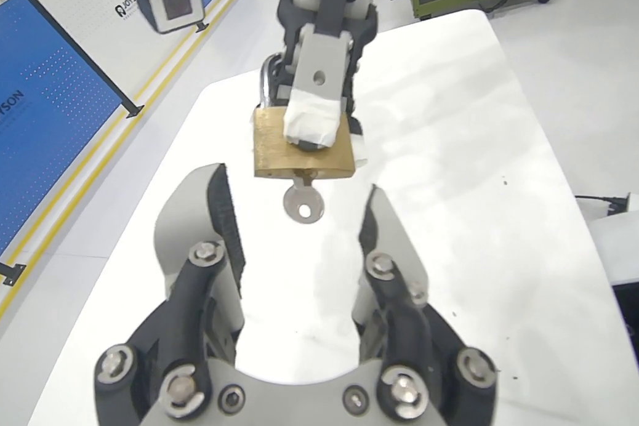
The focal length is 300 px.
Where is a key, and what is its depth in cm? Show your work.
Location: (302, 205)
Edges: (286, 191), (322, 215)
Apparent size = sqrt((322 - 286)^2 + (215 - 191)^2) = 43 px
True size: about 2.1 cm
Distance = focal length * true size / apparent size = 300 * 2.1 / 43 = 14.7 cm
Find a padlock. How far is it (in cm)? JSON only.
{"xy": [274, 149], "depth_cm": 12.8}
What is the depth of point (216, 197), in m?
0.110
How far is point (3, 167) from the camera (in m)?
1.580
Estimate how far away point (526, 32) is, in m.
1.287
